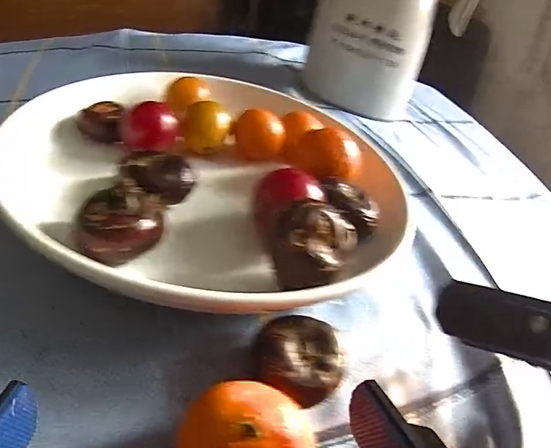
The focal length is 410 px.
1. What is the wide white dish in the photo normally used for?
Holding or serving food
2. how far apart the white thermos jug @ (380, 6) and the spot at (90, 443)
I'd say 46.6 cm.
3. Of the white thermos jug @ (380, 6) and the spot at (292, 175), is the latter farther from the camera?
no
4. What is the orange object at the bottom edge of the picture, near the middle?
It is a round orange fruit that looks like a small tangerine.
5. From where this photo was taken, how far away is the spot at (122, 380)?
Maybe 14.5 cm.
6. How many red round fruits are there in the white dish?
There are two red round fruits in the dish.
